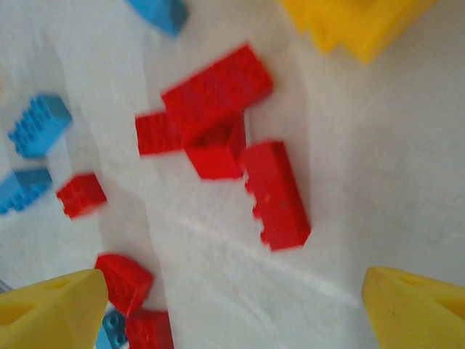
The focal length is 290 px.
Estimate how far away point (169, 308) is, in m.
0.244
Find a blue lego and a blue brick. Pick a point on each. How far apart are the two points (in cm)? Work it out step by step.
Blue lego: at (46, 119), depth ≈ 25.6 cm
Blue brick: at (112, 337), depth ≈ 23.7 cm
Difference in the image plane ≈ 19.8 cm
Depth difference = 25.6 − 23.7 = 1.9 cm
Straight-line distance = √(difference in the image plane² + depth difference²) = √(19.8² + 1.9²) = 19.9 cm
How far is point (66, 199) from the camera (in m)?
0.252
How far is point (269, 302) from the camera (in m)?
0.204
